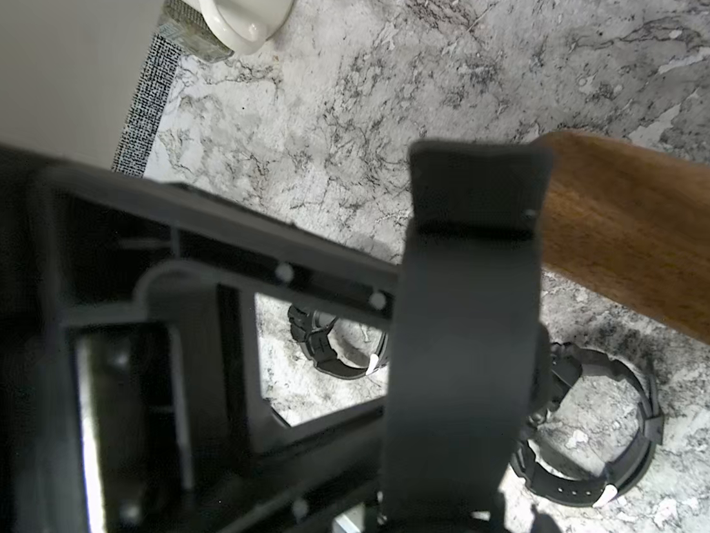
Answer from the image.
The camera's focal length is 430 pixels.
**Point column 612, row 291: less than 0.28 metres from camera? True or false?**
True.

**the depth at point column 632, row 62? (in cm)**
22 centimetres.

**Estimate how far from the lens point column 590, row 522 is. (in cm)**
20 centimetres.

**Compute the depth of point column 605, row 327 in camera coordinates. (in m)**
0.21 metres.

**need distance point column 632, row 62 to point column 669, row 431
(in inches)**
7 inches.

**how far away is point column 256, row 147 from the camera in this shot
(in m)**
0.43 metres.

